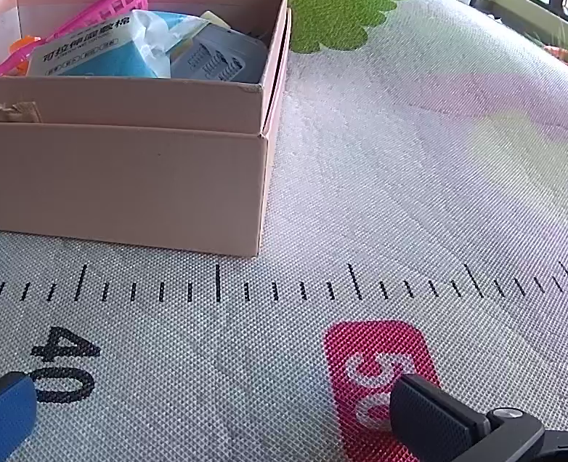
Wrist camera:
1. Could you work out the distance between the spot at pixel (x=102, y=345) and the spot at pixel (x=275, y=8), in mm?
Roughly 226 mm in a straight line.
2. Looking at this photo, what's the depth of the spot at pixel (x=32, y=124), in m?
About 0.175 m.
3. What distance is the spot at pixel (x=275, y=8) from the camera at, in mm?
Roughly 305 mm.
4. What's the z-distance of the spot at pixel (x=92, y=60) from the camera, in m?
I'd estimate 0.213 m.
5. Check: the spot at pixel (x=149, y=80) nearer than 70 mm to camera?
no
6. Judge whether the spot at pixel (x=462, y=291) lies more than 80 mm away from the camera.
yes
